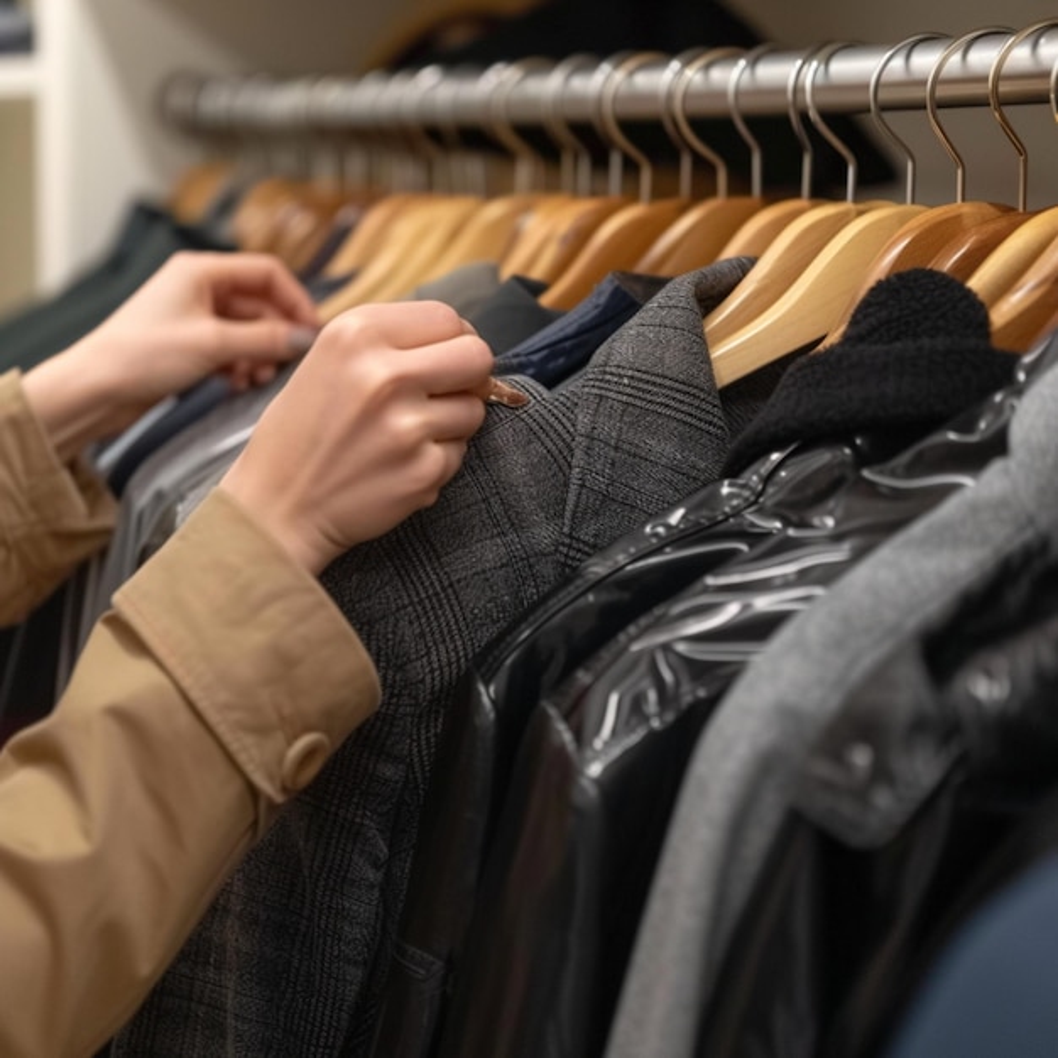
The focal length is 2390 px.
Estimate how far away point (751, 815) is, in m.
0.965
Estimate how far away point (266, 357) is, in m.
1.579
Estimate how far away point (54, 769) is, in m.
1.150
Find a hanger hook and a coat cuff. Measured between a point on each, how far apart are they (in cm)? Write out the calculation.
Hanger hook: at (1001, 112), depth ≈ 123.4 cm
Coat cuff: at (252, 646), depth ≈ 113.5 cm
Offset in the image plane ≈ 46.2 cm
Depth offset = 123.4 − 113.5 = 9.9 cm
Straight-line distance = √(offset in the image plane² + depth offset²) = √(46.2² + 9.9²) = 47.2 cm
